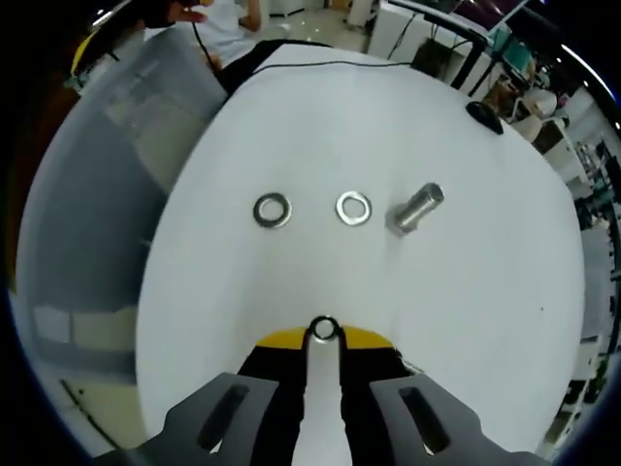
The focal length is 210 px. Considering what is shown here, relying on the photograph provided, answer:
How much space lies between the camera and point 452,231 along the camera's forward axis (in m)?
0.20

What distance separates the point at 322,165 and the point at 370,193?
5.7cm

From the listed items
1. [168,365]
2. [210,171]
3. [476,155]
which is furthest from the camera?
[476,155]

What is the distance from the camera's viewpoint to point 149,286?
0.16 metres

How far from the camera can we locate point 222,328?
0.508 feet

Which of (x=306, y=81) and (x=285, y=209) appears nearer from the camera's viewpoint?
(x=285, y=209)

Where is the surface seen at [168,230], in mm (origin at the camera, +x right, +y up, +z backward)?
(-157, 7, -176)

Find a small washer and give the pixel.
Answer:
(325, 330)

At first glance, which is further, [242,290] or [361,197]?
[361,197]

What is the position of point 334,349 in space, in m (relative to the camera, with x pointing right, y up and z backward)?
(0.014, -0.096, -0.157)

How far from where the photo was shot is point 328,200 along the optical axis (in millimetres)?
194

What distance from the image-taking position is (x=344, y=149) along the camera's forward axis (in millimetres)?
214

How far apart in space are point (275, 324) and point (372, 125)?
25.0cm

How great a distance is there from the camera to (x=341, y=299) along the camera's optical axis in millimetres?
169

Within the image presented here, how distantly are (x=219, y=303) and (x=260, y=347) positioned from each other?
99 mm

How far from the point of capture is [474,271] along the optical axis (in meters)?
0.18

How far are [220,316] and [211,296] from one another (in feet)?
0.06

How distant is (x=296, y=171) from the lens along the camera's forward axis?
0.660 feet
